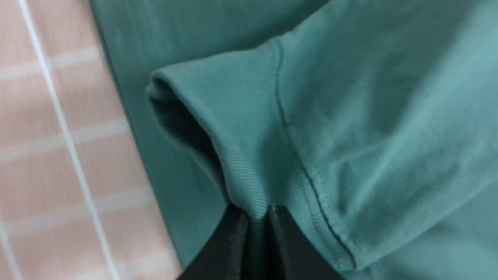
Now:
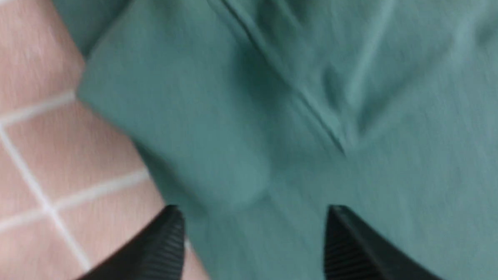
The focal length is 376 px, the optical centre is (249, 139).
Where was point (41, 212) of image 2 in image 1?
out of view
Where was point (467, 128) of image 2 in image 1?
out of view
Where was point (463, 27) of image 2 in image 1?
out of view
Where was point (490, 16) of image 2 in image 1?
out of view
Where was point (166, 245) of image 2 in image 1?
on the gripper
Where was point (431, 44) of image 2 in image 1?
out of view
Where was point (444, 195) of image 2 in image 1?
out of view
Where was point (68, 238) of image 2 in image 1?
out of view
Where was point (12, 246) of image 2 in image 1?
out of view
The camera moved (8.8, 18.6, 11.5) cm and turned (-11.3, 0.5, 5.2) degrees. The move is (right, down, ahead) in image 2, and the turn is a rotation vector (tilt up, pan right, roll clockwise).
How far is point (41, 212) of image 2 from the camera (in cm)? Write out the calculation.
Match in image 1: out of view, so can't triangulate
Estimated depth ≈ 15.3 cm
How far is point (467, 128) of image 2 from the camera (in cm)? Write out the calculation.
Match in image 1: out of view, so can't triangulate
Estimated depth ≈ 16.1 cm
